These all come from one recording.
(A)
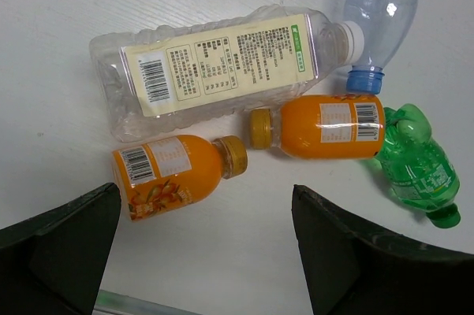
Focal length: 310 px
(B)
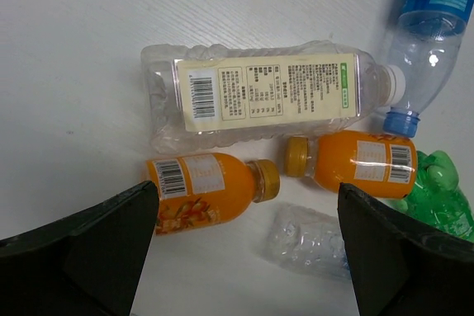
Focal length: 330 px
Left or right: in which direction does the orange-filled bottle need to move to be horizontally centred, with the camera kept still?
left
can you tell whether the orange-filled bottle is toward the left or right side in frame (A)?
left
